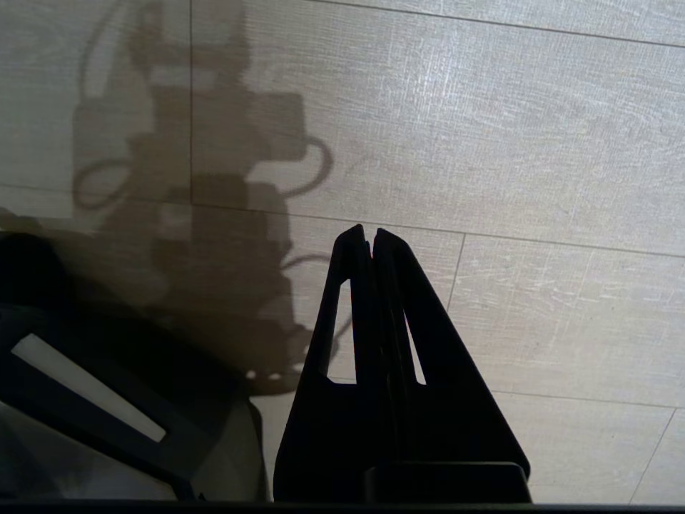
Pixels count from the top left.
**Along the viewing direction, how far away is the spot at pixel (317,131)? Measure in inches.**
17.3 inches

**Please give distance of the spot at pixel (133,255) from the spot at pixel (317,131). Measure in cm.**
23.7 centimetres

